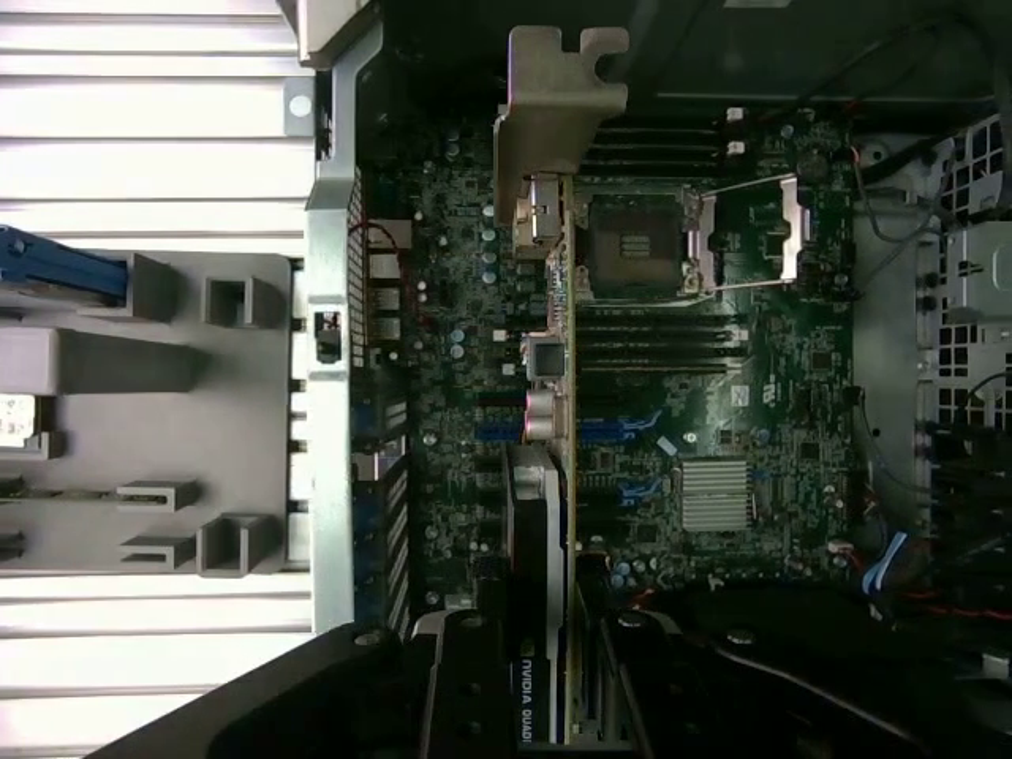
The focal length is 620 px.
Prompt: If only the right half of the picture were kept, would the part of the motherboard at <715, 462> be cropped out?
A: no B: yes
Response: A: no

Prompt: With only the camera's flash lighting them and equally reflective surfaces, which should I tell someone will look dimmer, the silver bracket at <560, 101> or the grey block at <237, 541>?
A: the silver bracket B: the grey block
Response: B: the grey block

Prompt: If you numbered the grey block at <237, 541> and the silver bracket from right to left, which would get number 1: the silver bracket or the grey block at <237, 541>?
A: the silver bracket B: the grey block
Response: A: the silver bracket

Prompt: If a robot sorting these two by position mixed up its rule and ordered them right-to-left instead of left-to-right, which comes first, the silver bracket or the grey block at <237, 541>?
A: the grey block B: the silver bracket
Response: B: the silver bracket

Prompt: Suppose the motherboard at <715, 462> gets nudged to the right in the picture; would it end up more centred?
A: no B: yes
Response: A: no

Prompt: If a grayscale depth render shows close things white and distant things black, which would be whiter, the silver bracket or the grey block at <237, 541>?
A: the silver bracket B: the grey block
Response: A: the silver bracket

